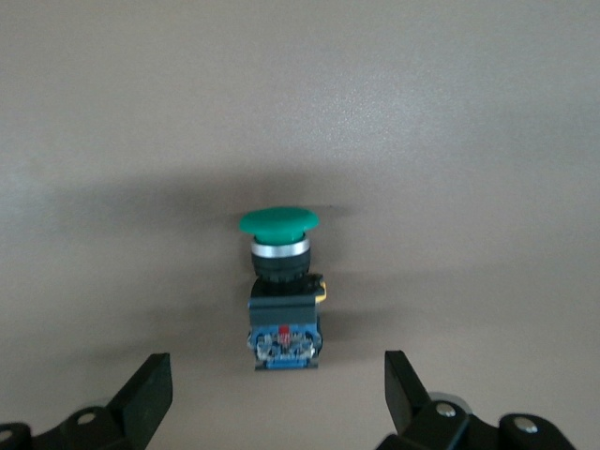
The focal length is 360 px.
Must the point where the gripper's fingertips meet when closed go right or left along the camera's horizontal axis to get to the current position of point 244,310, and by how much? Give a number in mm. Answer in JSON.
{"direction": "left", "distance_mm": 22}

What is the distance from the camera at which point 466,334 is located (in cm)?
20.4

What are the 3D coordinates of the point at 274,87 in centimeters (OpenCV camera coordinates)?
(-1.4, -6.9, 18.0)

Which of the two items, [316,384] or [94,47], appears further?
[316,384]

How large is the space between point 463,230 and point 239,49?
0.485 ft

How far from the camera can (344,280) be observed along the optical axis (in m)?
0.20

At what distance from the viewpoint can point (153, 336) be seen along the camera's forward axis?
20.7cm

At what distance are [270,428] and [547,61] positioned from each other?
250 millimetres

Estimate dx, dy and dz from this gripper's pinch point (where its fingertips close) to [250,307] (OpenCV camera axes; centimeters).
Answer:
(-1.4, -2.0, 1.3)

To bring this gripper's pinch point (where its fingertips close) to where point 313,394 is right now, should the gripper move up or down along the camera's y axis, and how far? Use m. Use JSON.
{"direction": "down", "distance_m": 0.039}

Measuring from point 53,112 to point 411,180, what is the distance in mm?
187

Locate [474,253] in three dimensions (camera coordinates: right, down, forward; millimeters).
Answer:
(93, 15, 195)

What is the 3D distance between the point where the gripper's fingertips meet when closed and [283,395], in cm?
6.3

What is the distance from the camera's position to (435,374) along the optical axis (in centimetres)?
20.9

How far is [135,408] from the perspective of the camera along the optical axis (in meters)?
0.12

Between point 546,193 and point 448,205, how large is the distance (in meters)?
0.05

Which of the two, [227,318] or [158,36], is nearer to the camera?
[158,36]

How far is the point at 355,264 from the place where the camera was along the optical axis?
0.20 metres

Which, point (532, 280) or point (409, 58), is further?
point (532, 280)

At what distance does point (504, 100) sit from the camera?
18.0 centimetres

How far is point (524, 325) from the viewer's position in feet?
0.67

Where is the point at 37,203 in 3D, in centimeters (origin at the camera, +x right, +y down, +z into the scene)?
(-14.2, -1.2, 19.3)

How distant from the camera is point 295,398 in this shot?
21.3 cm

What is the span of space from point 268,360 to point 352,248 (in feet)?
0.24

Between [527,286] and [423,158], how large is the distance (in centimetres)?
9.3
